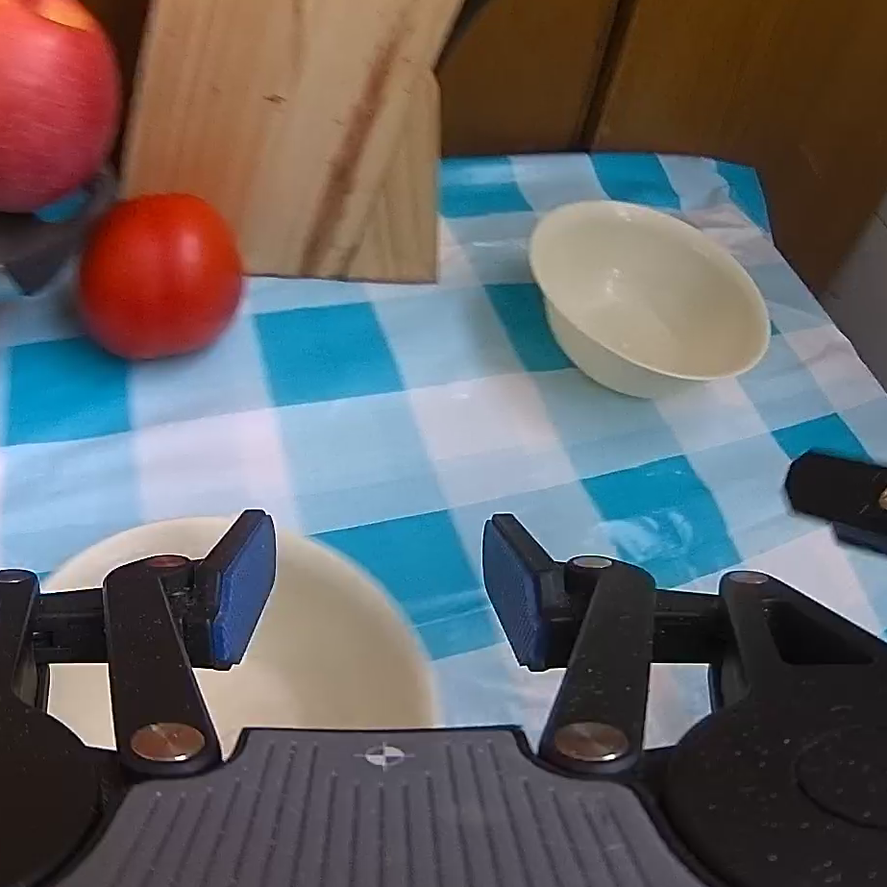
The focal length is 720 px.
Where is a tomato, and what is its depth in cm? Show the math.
Position in the image: (158, 285)
Opposite edges: (160, 194), (160, 357)
Size in the image = 357 - 194 = 163 px
True size ≈ 6.4 cm
Distance = focal length × true size / size in the image = 720 × 6.4 / 163 = 28.3 cm
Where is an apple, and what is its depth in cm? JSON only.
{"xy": [13, 86], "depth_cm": 19.0}
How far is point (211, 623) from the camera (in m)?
0.097
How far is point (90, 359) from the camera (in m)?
0.288
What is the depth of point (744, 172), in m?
0.469
